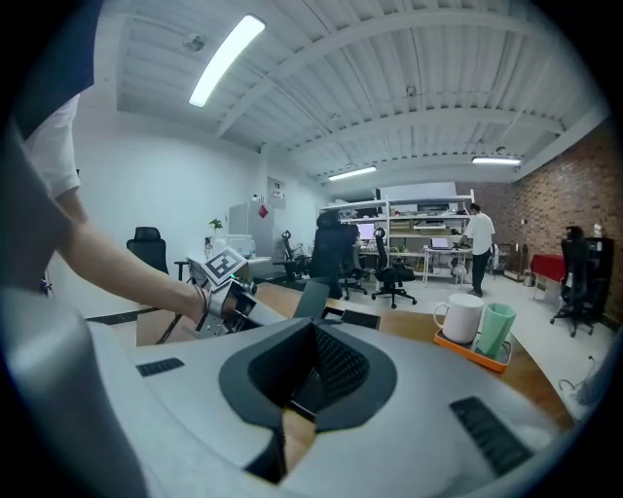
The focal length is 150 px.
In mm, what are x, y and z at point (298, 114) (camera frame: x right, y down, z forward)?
(-222, -2020, 1767)

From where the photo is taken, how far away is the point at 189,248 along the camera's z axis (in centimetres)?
169.4

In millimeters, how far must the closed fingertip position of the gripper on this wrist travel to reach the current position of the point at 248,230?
1965

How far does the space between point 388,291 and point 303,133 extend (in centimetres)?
304.0

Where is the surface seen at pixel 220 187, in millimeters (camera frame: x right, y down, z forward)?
(-1464, -957, 2008)

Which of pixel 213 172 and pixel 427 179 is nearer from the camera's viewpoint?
pixel 213 172

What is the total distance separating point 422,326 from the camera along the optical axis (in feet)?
1.19

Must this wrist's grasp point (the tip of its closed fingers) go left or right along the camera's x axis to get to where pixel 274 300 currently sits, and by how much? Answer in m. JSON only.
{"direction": "left", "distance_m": 0.166}

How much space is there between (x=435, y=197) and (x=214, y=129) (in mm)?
4364

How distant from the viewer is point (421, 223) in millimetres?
2736

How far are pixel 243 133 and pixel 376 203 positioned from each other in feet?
10.29

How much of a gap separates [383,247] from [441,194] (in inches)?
124.59

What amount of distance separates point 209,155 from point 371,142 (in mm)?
2844

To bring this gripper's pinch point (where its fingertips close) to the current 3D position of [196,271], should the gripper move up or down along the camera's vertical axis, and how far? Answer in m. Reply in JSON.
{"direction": "down", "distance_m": 0.284}

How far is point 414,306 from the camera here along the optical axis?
1.75m

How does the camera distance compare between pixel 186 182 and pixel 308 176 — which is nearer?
pixel 186 182

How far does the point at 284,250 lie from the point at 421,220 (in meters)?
2.97

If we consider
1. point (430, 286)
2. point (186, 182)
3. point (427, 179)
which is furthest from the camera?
point (427, 179)

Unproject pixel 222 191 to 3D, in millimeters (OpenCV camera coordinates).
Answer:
(-1443, -901, 2043)

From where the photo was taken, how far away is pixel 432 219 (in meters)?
2.59

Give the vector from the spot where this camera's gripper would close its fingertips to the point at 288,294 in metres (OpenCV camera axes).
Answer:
(-0.111, 0.173, 0.581)

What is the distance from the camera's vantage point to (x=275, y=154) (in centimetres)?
261.9

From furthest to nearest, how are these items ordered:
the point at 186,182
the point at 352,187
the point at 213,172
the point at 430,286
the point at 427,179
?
the point at 352,187 → the point at 427,179 → the point at 430,286 → the point at 213,172 → the point at 186,182

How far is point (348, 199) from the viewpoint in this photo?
457.8cm

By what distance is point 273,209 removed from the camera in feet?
7.13

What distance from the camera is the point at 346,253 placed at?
3.887ft

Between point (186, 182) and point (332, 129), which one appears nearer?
point (186, 182)
